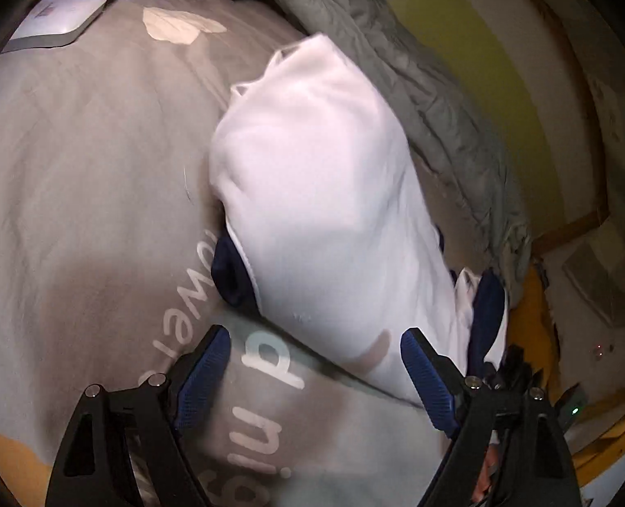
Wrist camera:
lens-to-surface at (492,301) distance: 23.7 centimeters
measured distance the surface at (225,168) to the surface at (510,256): 108.7 centimeters
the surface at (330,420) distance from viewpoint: 12.3 centimeters
